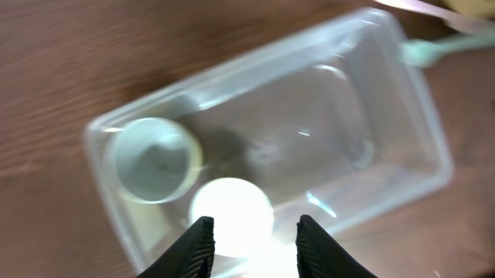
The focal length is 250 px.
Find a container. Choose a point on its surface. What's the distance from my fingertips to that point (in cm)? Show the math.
Where the fingertips would meet: at (246, 228), depth ≈ 9.5 cm
Container: at (310, 118), depth ≈ 33.6 cm
Forward = object depth - fingertip depth = 33.6 - 9.5 = 24.1 cm
Right of the fingertips ≈ 8.2 cm
Down from the fingertips ≈ -6.2 cm
Distance = √(forward² + right² + down²) = √(24.1² + 8.2² + (-6.2)²) = 26.2 cm
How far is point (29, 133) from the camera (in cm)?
32.4
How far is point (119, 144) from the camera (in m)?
0.226
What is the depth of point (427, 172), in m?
0.344
